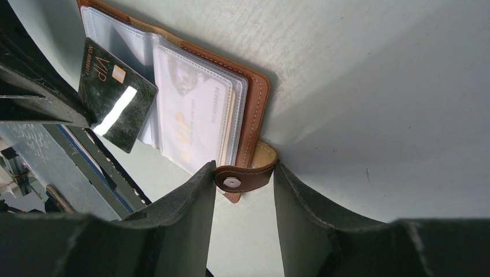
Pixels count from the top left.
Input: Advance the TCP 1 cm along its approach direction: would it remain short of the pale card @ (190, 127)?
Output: Yes.
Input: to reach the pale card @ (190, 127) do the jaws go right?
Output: No.
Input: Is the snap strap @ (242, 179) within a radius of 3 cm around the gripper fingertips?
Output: Yes.
